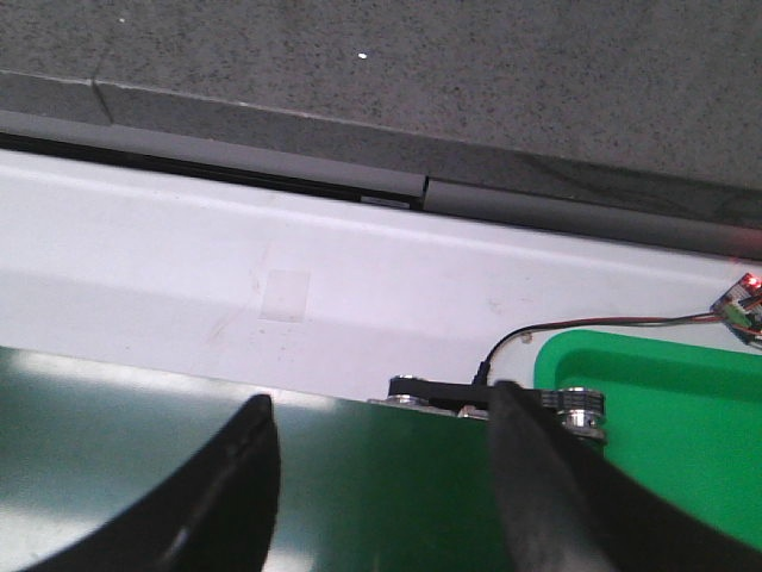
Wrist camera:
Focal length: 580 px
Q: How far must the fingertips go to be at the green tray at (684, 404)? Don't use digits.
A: thirty-four centimetres
